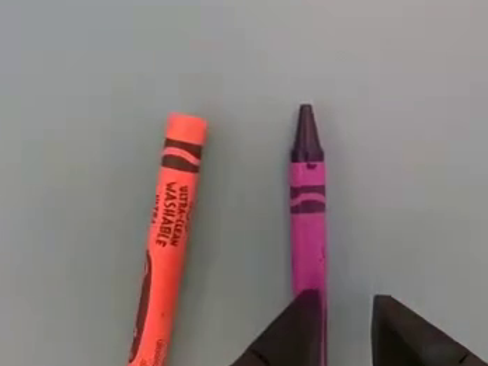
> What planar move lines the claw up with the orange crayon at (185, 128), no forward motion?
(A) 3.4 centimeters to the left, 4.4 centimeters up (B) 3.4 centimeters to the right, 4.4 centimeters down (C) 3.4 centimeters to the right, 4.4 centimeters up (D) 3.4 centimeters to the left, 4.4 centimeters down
(A) 3.4 centimeters to the left, 4.4 centimeters up
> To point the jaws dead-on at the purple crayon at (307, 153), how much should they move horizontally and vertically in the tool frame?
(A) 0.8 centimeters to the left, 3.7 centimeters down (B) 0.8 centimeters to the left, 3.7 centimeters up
(B) 0.8 centimeters to the left, 3.7 centimeters up
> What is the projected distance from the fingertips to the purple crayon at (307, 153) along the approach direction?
0.8 centimeters
